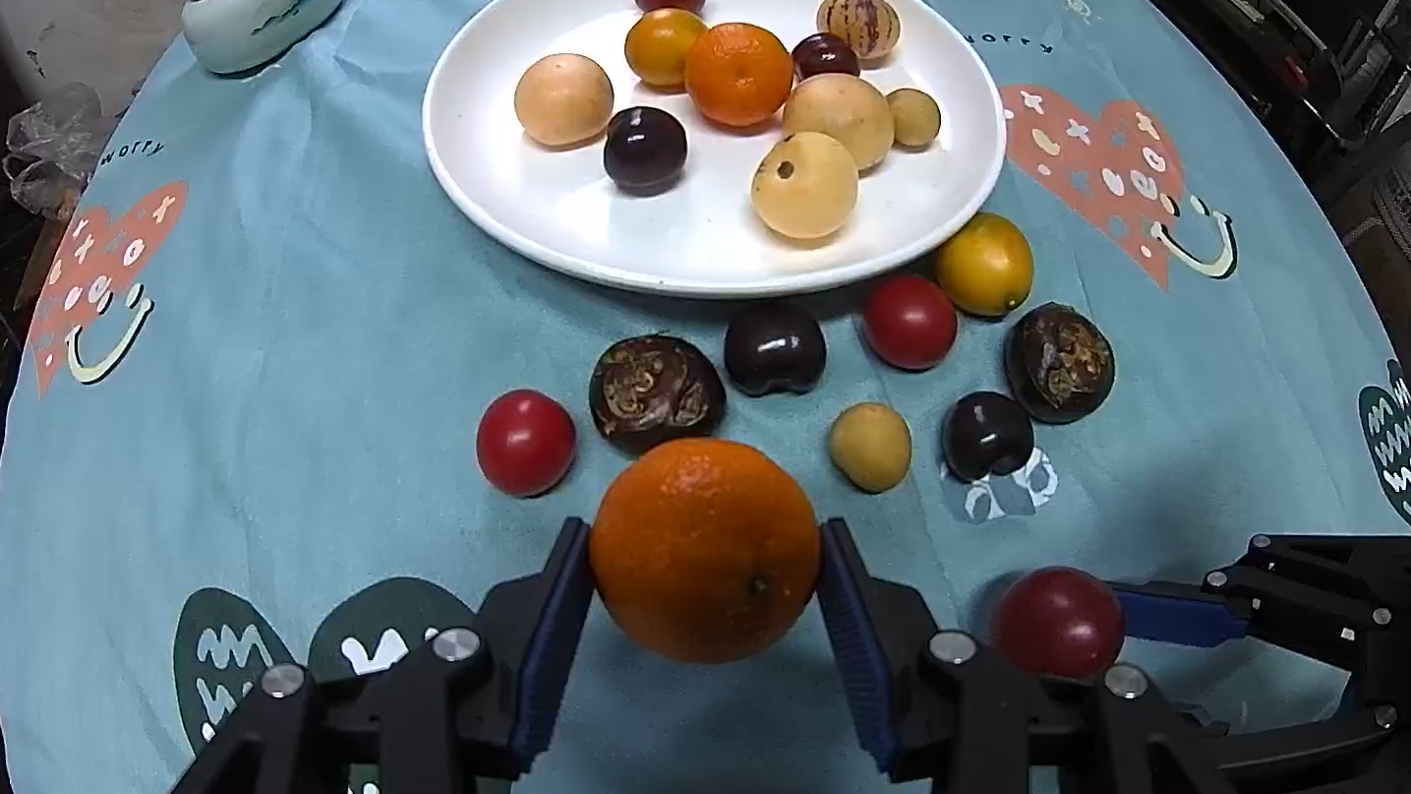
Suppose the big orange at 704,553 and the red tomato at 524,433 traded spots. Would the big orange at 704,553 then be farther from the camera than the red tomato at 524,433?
yes
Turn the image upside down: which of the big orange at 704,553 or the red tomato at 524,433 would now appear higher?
the big orange
